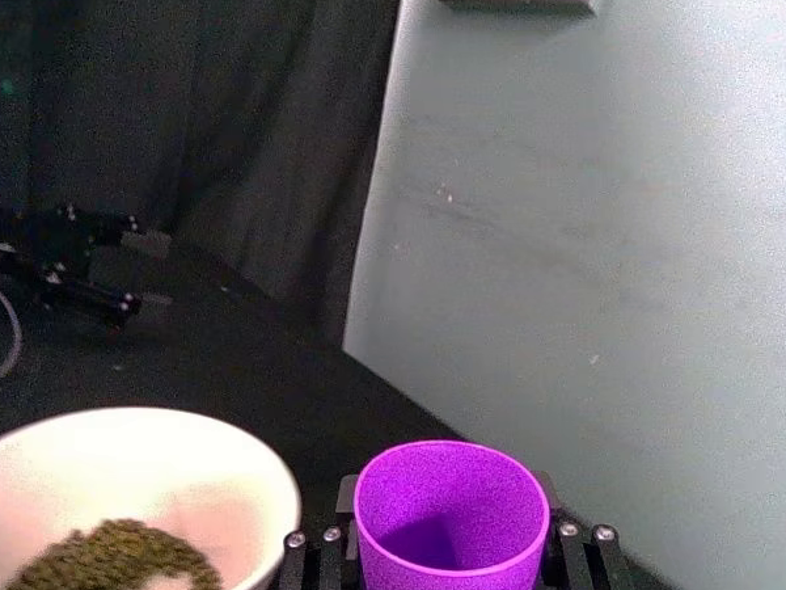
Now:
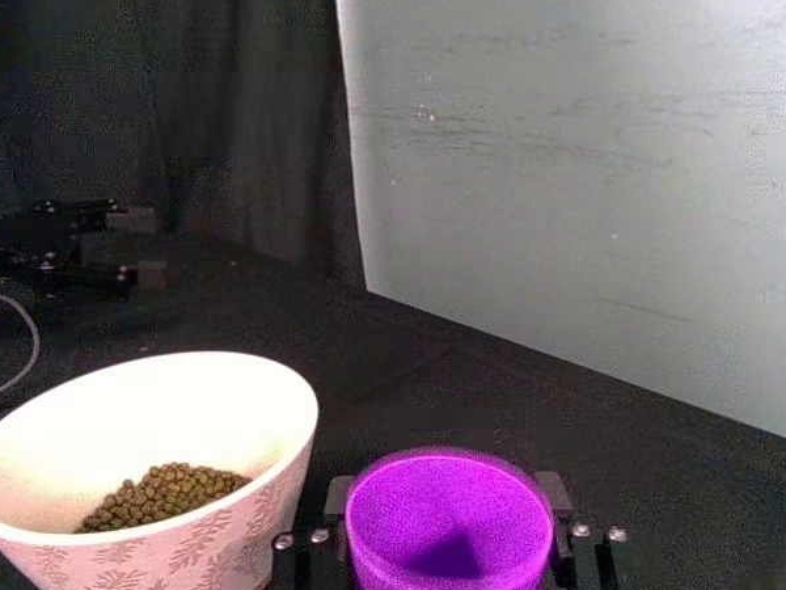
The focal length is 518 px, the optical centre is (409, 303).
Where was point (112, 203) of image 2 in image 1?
[132, 222]
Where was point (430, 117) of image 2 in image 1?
[448, 197]
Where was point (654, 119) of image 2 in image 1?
[657, 264]
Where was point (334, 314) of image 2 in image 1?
[315, 373]
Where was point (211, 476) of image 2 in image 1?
[164, 543]
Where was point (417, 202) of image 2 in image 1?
[415, 271]
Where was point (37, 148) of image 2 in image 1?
[61, 125]
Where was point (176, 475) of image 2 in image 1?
[129, 535]
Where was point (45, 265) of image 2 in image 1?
[53, 277]
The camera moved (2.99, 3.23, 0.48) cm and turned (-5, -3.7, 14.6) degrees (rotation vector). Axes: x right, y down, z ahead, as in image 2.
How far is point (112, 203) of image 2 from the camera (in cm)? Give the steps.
Match in image 1: (132, 222)
Lens distortion: small
Without the rotation = (132, 222) rotated by (5, 3.7, -14.6) degrees = (154, 246)
Shift in y = 246 - 203 = 43 px
Pixels from centre = 246 - 303 = -57 px
Depth = (focal length * move down - pixels from centre * move ahead) / shift = (518 * 3.23 - (-57) * 0.48) / 43 = (1673.14 - (-27.36)) / 43 = 1700.5 / 43 = 39.5 cm
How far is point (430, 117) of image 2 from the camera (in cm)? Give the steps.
Match in image 1: (448, 197)
Lens distortion: small
Without the rotation = (448, 197) rotated by (5, 3.7, -14.6) degrees = (448, 138)
Shift in y = 138 - 117 = 21 px
Pixels from centre = 138 - 303 = -165 px
Depth = (focal length * move down - pixels from centre * move ahead) / shift = (518 * 3.23 - (-165) * 0.48) / 21 = (1673.14 - (-79.2)) / 21 = 1752.34 / 21 = 83.4 cm
